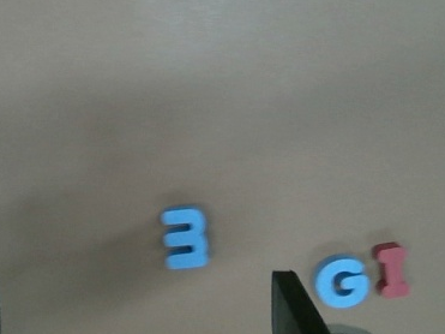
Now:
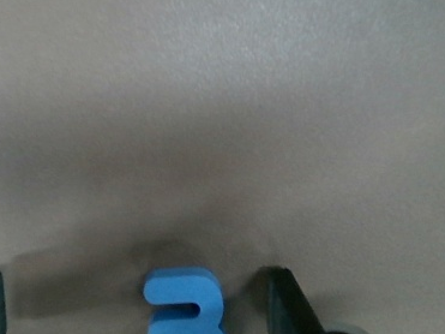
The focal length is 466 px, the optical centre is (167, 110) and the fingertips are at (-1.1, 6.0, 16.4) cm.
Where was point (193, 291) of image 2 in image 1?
[186, 217]
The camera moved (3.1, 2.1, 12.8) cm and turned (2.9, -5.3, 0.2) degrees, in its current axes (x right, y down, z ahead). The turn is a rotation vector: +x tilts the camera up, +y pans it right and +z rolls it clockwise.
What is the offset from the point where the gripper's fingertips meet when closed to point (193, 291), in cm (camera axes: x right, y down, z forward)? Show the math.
Match in image 1: (186, 217)
Lens distortion: small
Corrected for the turn = (186, 217) rotated by (-2.9, 5.3, -0.2) degrees = (230, 243)
Disparity in y = 243 - 291 = -48 px
Pixels from centre = 243 - 110 = 133 px
Depth = (focal length × move down - pixels from centre × move ahead) / disparity = (466 × 2.1 - 133 × 12.8) / (-48) = (978.6 - 1702.4) / (-48) = -723.8 / (-48) = 15.1 cm
Right of the camera = (x - centre x) × depth / focal length = (193 - 167) × 15.1 / 466 = 0.8 cm
Down from the camera = (y - centre y) × depth / focal length = (291 - 110) × 15.1 / 466 = 5.9 cm
Offset = (right, down, depth) - fingertips = (0.8, 5.9, 15.1) - (-1.1, 6.0, 16.4) = (1.9, -0.1, -1.3) cm
Between the fingers? yes
